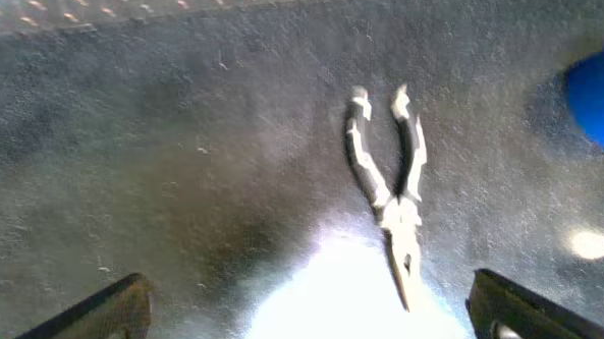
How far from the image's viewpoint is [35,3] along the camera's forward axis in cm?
21.8

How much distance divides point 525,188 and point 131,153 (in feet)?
1.000

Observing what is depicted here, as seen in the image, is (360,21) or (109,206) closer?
(109,206)

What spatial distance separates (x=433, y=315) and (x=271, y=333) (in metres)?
0.117

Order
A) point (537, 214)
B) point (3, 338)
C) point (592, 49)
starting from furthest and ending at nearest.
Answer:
point (592, 49) → point (537, 214) → point (3, 338)

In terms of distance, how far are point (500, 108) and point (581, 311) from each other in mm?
170

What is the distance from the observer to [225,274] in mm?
224

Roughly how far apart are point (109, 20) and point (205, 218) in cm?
16.5

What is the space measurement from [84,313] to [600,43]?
1.414 feet

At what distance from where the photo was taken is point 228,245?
8.97 inches

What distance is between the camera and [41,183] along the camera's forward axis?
0.219 m

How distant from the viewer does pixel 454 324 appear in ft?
0.781

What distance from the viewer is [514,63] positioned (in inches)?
11.48

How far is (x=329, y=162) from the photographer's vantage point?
0.250 meters

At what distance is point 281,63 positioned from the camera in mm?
260

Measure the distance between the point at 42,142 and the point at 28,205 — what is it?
0.043 metres

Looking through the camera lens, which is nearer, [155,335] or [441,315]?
[155,335]

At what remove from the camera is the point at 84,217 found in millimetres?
219

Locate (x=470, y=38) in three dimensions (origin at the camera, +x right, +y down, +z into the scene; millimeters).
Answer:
(149, -116, 291)

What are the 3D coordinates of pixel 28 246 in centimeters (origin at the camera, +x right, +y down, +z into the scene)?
(-17.7, 5.0, 21.1)

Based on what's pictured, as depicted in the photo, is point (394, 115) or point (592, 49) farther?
point (592, 49)

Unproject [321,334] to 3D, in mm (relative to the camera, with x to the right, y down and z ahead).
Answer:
(13, 113, 224)

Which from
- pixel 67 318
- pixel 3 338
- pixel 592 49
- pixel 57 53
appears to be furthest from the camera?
pixel 592 49
